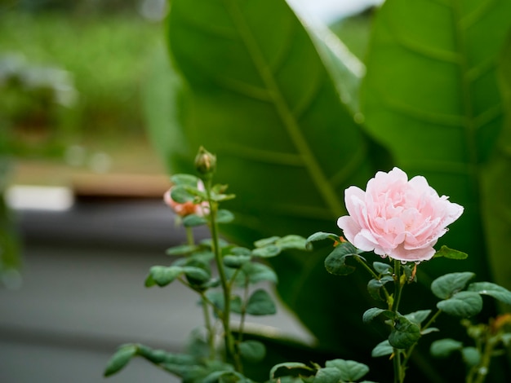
[request] How wide does the pink rose bud at (397,217) measure?
[reply] 2.6 inches
[request] From the camera's point of view, is the pink rose bud at (397,217) or the serrated green leaf at (451,283) farther away?
[reply] The serrated green leaf
[request] How far into the scene is the thorny stem at (223,278), counting from the camera?
[reply] 29.0 inches
